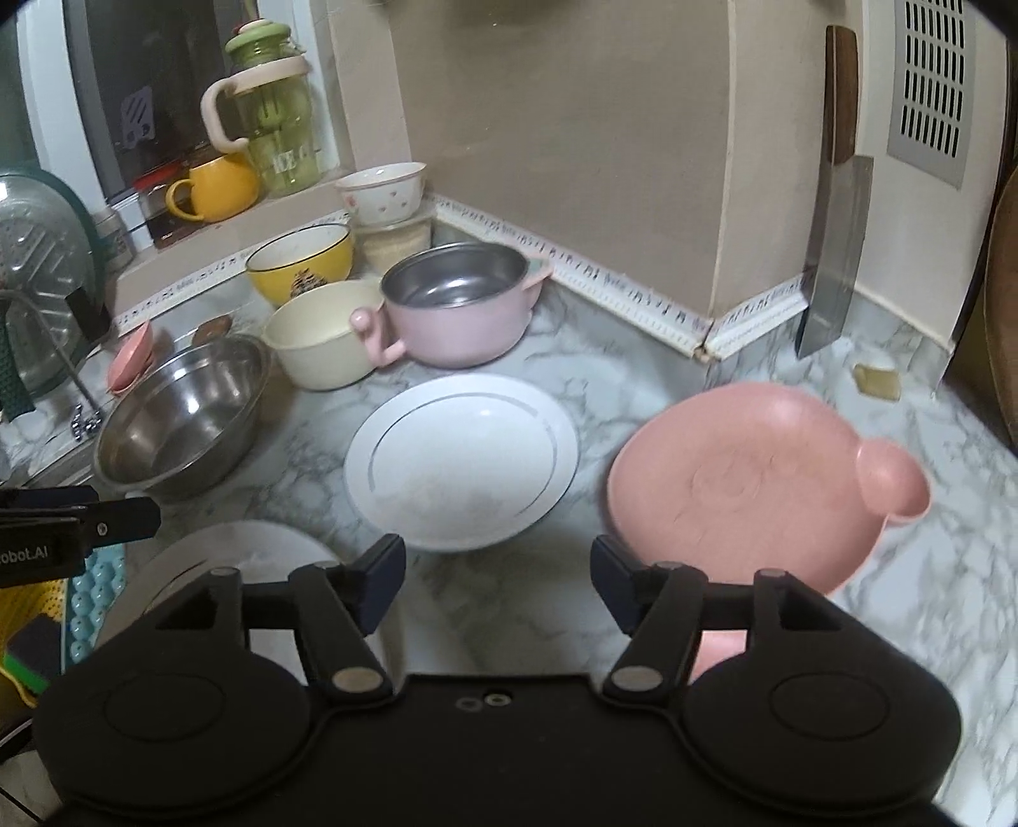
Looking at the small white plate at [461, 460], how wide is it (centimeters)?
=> 15.5
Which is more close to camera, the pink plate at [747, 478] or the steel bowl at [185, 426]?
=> pink plate
